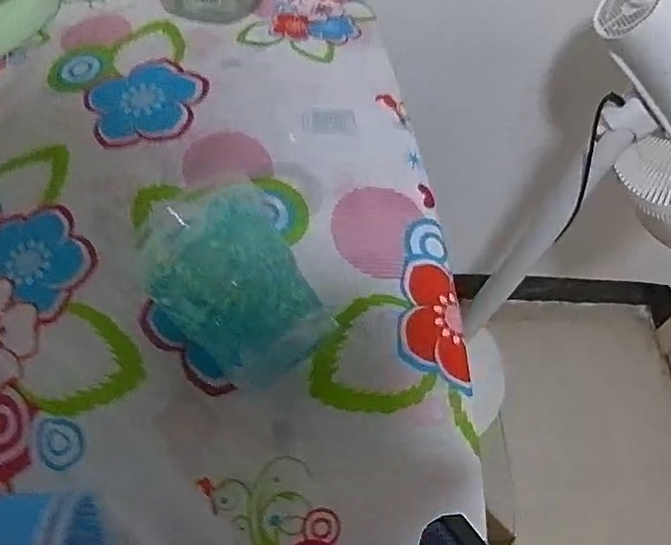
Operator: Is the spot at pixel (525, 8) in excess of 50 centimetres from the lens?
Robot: yes
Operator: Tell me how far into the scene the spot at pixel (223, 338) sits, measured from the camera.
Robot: 23.2 centimetres
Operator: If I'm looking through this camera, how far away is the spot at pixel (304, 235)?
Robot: 32.1 centimetres
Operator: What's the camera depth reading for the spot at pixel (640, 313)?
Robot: 127.8 centimetres
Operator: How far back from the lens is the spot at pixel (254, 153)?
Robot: 35.0 centimetres
